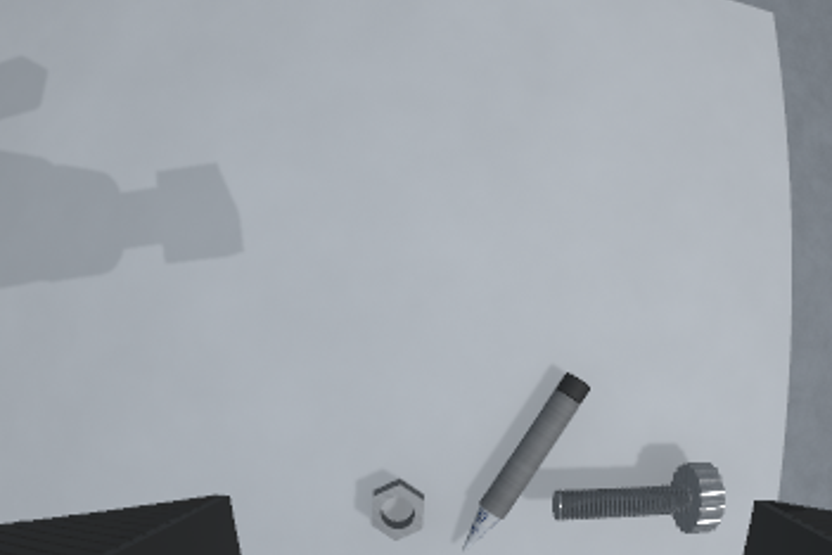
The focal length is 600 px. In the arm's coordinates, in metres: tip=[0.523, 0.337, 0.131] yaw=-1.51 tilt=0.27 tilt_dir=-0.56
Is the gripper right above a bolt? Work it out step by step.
Bolt: at (683, 499)
Spot straight below the gripper: (429, 410)
Error right in the image ≈ 0.130 m
Error up in the image ≈ -0.046 m
Image right, in the arm's axes = (cos(yaw), sin(yaw)) = (cos(-1.51), sin(-1.51)) = (0.061, -0.998)
Image up, in the arm's axes = (-sin(yaw), cos(yaw)) = (0.998, 0.061)
Move = error right × image right + error up × image up = 0.130 × (0.061, -0.998) + (-0.046) × (0.998, 0.061) = (-0.038, -0.133) m
Target = tip + move = (0.523, 0.337) + (-0.038, -0.133) = (0.485, 0.204) m
Length of the move = √((-0.038)² + (-0.133)²) = 0.138 m
Lined up (within 0.02 m)? 0.138 ≥ 0.02, so no
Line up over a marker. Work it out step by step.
Marker: at (527, 456)
Spot straight below the gripper: (429, 410)
Error right in the image ≈ 0.048 m
Error up in the image ≈ -0.022 m
Image right, in the arm's axes = (cos(yaw), sin(yaw)) = (cos(-1.51), sin(-1.51)) = (0.061, -0.998)
Image up, in the arm's axes = (-sin(yaw), cos(yaw)) = (0.998, 0.061)
Move = error right × image right + error up × image up = 0.048 × (0.061, -0.998) + (-0.022) × (0.998, 0.061) = (-0.019, -0.049) m
Target = tip + move = (0.523, 0.337) + (-0.019, -0.049) = (0.504, 0.288) m
Length of the move = √((-0.019)² + (-0.049)²) = 0.053 m
Lined up before the move (within 0.02 m)? 0.053 ≥ 0.02, so no
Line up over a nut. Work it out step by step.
Nut: at (392, 525)
Spot straight below the gripper: (429, 410)
Error right in the image ≈ -0.020 m
Error up in the image ≈ -0.058 m
Image right, in the arm's axes = (cos(yaw), sin(yaw)) = (cos(-1.51), sin(-1.51)) = (0.061, -0.998)
Image up, in the arm's axes = (-sin(yaw), cos(yaw)) = (0.998, 0.061)
Move = error right × image right + error up × image up = -0.020 × (0.061, -0.998) + (-0.058) × (0.998, 0.061) = (-0.059, 0.016) m
Target = tip + move = (0.523, 0.337) + (-0.059, 0.016) = (0.464, 0.353) m
Length of the move = √((-0.059)² + 0.016²) = 0.061 m
Lined up before the move (within 0.02 m)? 0.061 ≥ 0.02, so no
